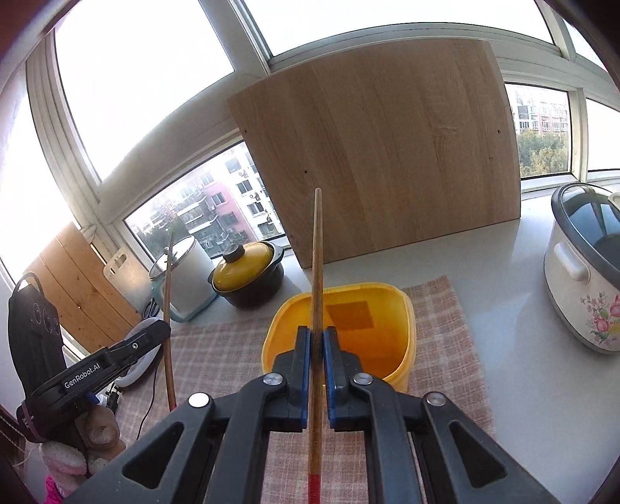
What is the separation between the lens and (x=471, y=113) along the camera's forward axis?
11.84 inches

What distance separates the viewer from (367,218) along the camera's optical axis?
46.3cm

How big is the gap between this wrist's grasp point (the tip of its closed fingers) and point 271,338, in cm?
12.4

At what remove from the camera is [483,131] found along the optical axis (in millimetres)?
314

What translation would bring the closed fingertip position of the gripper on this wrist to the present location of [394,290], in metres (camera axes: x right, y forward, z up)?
(0.079, 0.095, 0.016)

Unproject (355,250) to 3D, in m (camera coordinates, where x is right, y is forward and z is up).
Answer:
(0.094, 0.508, 0.042)

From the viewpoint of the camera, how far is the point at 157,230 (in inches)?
27.29

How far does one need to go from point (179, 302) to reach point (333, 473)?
50.4 cm

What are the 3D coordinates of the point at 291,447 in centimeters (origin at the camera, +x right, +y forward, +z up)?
(-2.7, 25.7, -24.1)

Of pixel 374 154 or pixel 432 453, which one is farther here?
pixel 374 154

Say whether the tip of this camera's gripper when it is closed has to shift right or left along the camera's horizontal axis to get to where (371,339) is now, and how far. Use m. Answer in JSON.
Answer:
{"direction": "right", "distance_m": 0.077}

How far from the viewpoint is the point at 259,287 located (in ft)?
1.54

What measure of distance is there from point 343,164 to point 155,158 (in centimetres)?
46.5

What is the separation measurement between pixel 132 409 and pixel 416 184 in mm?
817

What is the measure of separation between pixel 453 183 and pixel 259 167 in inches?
15.27

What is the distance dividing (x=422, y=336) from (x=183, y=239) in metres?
0.64

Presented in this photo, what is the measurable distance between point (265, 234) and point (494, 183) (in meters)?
0.61

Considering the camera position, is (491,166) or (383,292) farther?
(491,166)

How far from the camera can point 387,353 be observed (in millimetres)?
305

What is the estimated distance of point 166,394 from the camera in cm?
39.5

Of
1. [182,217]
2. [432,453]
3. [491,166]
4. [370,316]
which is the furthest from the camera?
[182,217]

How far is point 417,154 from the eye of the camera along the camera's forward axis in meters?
0.38

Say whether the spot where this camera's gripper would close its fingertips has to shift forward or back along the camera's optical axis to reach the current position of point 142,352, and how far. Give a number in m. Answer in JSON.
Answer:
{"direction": "forward", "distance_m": 0.022}

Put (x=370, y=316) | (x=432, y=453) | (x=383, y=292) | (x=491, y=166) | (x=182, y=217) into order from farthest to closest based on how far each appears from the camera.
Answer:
(x=182, y=217)
(x=491, y=166)
(x=370, y=316)
(x=383, y=292)
(x=432, y=453)

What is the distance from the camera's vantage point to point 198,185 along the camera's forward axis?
23.23 inches

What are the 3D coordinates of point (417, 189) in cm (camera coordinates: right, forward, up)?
(20.4, 41.3, 15.6)
